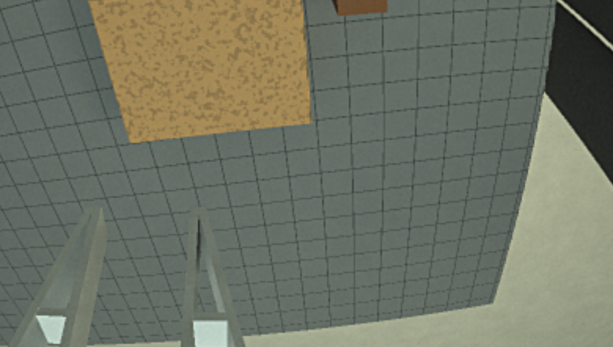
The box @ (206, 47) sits 22 cm from the camera.
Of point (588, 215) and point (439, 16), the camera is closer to point (439, 16).
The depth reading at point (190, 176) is 29 cm.
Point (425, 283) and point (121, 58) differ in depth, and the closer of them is point (121, 58).
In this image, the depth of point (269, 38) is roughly 22 cm.
